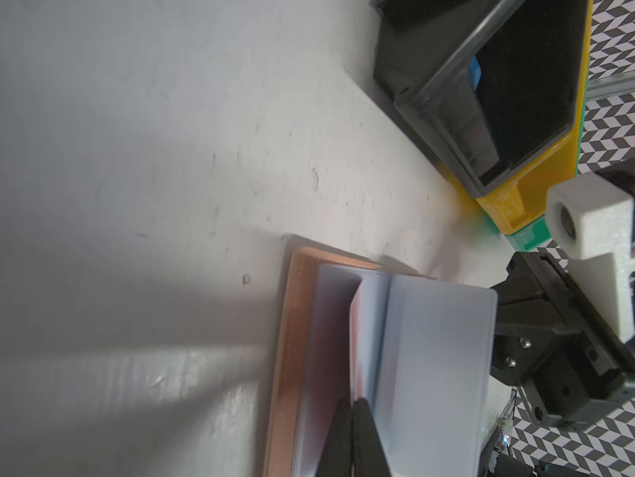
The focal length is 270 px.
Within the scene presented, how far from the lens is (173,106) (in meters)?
0.08

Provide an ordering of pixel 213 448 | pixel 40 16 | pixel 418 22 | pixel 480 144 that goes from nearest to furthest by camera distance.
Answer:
pixel 40 16 < pixel 213 448 < pixel 418 22 < pixel 480 144

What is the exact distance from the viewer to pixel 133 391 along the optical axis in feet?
0.24

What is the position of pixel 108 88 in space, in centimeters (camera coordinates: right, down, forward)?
(-4.9, -3.2, 6.8)

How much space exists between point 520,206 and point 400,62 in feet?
0.63

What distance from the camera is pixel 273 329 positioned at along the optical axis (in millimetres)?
104

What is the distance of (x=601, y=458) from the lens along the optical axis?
57.6 cm

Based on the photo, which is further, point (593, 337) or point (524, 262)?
point (524, 262)

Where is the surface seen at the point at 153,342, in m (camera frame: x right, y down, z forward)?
(-0.045, 0.027, 0.075)

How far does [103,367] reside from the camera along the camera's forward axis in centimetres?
6.8

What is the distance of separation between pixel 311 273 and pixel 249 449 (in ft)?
0.22

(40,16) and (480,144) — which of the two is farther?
(480,144)

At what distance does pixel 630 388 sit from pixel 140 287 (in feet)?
0.73

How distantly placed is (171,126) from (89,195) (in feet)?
0.08

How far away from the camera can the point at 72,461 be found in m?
0.06

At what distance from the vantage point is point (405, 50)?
0.13 m

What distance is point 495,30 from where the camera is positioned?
3.87 inches

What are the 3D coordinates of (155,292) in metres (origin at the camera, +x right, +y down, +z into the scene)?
(-0.044, 0.014, 0.075)

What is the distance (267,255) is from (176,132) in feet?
0.15

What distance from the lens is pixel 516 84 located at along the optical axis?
187 millimetres

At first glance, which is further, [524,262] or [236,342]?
[524,262]

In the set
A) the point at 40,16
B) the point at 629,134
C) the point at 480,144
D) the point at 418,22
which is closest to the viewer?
the point at 40,16
